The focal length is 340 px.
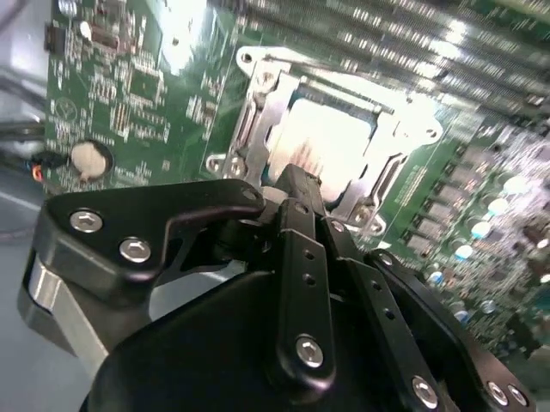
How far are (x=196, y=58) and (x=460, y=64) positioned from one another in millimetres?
121

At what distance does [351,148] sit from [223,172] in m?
0.067

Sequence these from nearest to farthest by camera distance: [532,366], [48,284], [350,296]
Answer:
[48,284], [350,296], [532,366]

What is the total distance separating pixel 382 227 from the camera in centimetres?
18.7

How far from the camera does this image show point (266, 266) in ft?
0.329

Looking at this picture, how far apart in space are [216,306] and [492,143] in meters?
0.156

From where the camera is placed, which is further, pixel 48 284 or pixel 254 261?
pixel 254 261

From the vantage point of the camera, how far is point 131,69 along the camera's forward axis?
17.0 centimetres

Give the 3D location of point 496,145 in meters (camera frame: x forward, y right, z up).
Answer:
(0.162, 0.107, 0.028)

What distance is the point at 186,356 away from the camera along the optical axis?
6.1cm

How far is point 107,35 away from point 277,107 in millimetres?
83

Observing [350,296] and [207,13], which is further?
[207,13]

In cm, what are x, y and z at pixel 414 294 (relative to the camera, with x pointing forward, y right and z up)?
(10.9, 4.5, -2.9)

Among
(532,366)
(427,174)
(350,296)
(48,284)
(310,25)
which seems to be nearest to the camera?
(48,284)

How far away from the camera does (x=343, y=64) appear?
0.154m

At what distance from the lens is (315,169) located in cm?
17.0

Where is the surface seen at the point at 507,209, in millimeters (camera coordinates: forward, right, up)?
(175, 121, -3)

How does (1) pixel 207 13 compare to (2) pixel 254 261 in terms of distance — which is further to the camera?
(1) pixel 207 13

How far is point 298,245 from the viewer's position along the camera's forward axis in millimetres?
98

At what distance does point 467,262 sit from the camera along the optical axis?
19.0 cm

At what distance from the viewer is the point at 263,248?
0.372 ft

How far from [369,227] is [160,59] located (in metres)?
0.139

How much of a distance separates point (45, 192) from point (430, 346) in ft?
0.722
